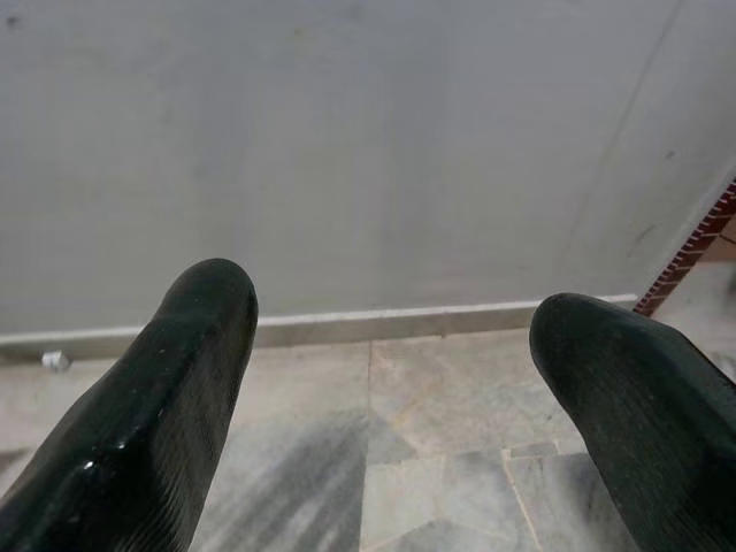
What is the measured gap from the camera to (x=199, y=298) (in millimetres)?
83

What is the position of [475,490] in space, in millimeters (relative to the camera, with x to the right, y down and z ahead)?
(198, 399, 866)

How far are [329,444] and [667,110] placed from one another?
2.799 feet

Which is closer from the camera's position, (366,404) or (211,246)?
(211,246)

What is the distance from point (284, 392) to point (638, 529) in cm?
93.6

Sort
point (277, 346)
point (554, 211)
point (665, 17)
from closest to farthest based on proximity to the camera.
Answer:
point (665, 17) < point (554, 211) < point (277, 346)

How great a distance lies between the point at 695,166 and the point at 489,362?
1.853ft

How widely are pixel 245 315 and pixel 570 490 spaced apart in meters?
0.972

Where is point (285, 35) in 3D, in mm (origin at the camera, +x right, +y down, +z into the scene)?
(-108, -312, 598)

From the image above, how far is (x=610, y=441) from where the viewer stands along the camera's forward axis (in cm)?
7.7

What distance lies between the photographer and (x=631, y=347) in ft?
0.243

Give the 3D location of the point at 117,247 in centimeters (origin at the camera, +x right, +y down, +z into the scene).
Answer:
(-43.2, -5.0, 79.9)

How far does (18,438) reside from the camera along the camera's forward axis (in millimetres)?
829

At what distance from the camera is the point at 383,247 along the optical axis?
0.892 meters

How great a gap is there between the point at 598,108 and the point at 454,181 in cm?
26.3

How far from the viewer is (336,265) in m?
0.905

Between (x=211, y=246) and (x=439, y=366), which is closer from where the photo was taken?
(x=211, y=246)

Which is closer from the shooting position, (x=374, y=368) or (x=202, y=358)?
(x=202, y=358)

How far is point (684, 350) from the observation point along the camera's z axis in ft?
0.232

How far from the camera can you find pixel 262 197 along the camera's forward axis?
2.565 feet

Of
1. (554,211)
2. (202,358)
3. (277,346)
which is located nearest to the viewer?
(202,358)

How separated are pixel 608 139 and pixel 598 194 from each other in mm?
116

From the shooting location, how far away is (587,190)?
873 millimetres
